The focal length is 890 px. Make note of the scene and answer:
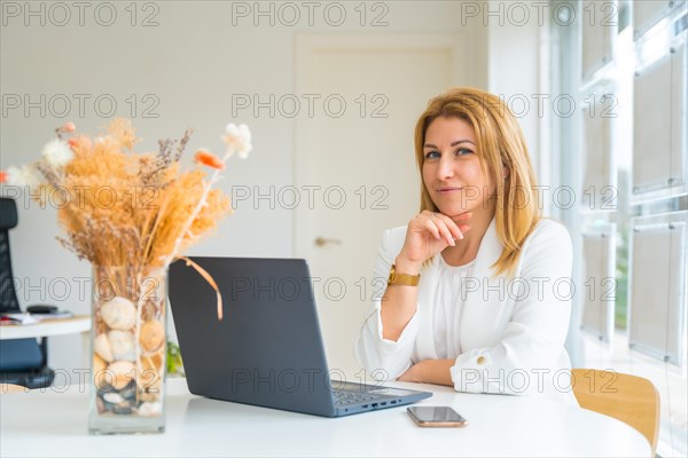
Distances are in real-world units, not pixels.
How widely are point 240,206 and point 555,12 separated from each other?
2.00 m

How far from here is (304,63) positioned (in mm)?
5016

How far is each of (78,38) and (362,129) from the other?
5.58 feet

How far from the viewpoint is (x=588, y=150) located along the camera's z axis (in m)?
3.66

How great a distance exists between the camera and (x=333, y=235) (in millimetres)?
5027

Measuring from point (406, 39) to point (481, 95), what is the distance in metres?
3.12

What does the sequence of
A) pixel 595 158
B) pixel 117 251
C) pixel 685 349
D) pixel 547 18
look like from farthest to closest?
pixel 547 18, pixel 595 158, pixel 685 349, pixel 117 251

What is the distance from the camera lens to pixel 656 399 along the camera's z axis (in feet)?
5.31

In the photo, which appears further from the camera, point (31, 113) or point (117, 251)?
point (31, 113)

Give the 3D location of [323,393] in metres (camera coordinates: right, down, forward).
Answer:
(-0.03, 0.24, 1.27)

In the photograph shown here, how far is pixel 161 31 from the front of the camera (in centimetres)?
505

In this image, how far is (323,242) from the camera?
501 centimetres

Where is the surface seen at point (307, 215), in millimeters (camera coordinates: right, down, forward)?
(-204, -74, 5008)

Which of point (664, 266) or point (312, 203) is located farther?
point (312, 203)

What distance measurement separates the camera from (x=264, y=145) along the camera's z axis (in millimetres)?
5004

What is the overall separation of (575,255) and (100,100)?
2.79 meters

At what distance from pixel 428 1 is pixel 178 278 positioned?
392 centimetres

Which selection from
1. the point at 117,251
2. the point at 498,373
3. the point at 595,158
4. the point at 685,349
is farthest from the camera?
the point at 595,158

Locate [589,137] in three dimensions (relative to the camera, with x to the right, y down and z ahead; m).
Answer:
(1.01, -0.37, 3.64)

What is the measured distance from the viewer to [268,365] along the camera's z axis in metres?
1.35

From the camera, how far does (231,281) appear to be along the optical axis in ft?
4.36

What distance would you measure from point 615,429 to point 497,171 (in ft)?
2.71

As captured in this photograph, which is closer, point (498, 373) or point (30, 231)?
point (498, 373)
